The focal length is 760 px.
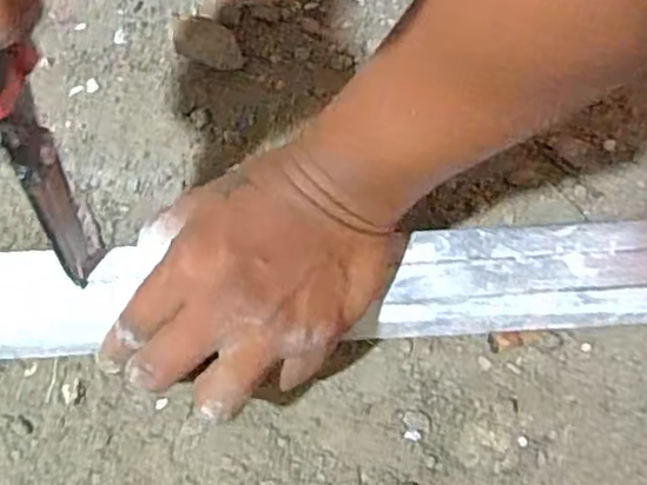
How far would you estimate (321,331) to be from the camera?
0.998ft

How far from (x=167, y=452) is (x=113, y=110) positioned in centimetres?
20.0

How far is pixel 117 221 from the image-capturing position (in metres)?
0.403

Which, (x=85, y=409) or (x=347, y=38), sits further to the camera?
(x=347, y=38)

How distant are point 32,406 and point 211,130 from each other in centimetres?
16.9

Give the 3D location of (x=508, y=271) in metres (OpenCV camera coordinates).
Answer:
(0.082, 0.012, 0.338)

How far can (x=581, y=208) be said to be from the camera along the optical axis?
394 mm

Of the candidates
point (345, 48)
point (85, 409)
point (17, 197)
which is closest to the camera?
point (85, 409)

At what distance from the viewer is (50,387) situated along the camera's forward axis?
360 mm

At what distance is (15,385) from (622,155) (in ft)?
1.077

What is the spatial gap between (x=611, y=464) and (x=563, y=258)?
0.090 metres

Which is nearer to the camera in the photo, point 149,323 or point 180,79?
point 149,323

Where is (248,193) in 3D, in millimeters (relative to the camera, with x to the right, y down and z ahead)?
(-30, -20, 305)

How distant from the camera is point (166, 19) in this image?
47.0 cm

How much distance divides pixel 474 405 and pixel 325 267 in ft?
0.329

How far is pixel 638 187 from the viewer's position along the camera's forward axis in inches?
15.77

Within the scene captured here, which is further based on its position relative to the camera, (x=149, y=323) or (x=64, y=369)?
(x=64, y=369)

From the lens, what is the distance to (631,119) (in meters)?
0.418

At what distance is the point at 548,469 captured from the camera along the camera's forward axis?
33.3cm

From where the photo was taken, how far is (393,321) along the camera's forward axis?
346 millimetres

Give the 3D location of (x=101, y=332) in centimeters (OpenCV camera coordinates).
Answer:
(-9.8, 3.9, 34.4)

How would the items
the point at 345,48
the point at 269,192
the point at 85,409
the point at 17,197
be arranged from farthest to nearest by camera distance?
the point at 345,48, the point at 17,197, the point at 85,409, the point at 269,192

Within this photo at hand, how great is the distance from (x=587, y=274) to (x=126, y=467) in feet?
0.712
